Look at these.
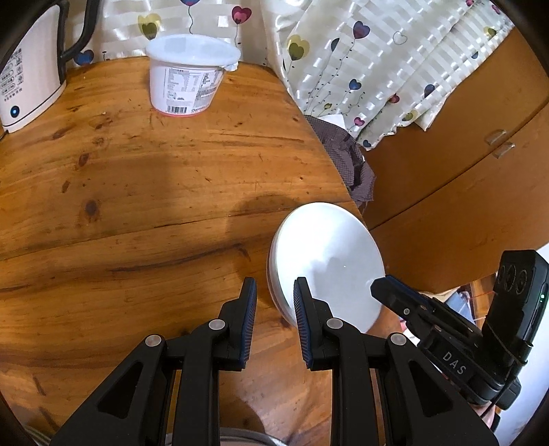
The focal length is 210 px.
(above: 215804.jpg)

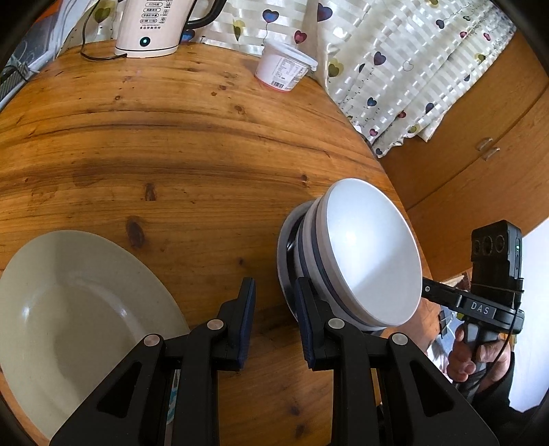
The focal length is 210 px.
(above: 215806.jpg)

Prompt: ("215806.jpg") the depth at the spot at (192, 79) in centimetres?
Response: 25.5 centimetres.

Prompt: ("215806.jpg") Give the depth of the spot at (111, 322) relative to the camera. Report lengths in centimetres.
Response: 8.2 centimetres.

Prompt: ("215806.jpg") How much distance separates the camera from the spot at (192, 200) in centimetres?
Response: 16.8 centimetres.

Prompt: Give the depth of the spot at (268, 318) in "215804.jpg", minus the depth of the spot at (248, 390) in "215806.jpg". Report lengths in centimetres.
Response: 5.6 centimetres.

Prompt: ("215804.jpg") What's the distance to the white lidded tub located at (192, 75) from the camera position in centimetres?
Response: 16.8 centimetres.

